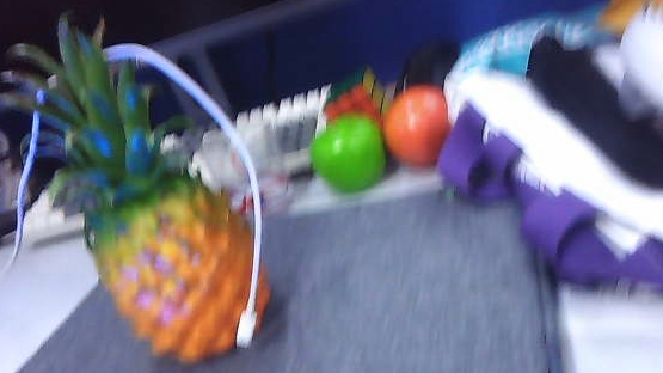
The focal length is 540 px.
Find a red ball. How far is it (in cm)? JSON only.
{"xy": [417, 126], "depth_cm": 53.8}
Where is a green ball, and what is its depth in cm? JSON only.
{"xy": [349, 151], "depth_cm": 54.6}
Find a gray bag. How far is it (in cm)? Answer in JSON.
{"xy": [403, 330], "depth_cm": 34.0}
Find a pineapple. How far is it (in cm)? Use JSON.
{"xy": [177, 258], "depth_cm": 34.3}
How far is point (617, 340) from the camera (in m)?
0.310
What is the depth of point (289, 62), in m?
0.735
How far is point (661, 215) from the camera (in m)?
0.311
